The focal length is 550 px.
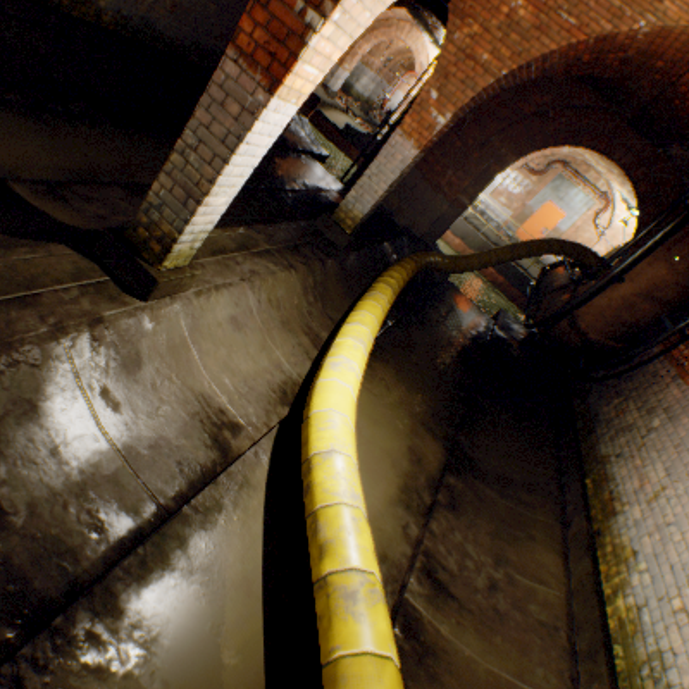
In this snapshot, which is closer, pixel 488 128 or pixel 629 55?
pixel 629 55

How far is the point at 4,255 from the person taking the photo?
3.45 metres

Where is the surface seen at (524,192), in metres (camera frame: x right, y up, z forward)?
(7.93, 6.94, 26.39)

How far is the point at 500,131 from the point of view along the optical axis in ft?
39.8

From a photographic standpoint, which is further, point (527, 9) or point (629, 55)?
point (629, 55)

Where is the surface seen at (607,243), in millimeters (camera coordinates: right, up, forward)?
(11101, 4376, 25685)

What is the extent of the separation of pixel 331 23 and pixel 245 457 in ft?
10.4

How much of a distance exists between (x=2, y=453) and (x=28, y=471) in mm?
171

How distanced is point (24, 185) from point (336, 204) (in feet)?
26.5

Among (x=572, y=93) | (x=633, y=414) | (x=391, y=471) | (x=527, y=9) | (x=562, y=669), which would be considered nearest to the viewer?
(x=562, y=669)

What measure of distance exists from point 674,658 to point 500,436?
417cm

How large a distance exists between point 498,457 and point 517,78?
17.0 ft

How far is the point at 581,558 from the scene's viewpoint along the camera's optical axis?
5859 mm

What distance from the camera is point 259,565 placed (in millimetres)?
3757

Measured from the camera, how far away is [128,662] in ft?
8.88

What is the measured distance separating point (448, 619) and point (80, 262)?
4003mm

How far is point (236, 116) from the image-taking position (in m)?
3.68

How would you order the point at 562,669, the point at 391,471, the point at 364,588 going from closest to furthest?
the point at 364,588, the point at 562,669, the point at 391,471

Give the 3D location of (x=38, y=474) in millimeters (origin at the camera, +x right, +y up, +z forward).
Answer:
(-1702, -723, 2854)

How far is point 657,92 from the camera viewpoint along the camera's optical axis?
864 cm

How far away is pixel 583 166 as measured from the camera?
2549cm

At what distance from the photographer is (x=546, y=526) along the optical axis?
21.2 ft
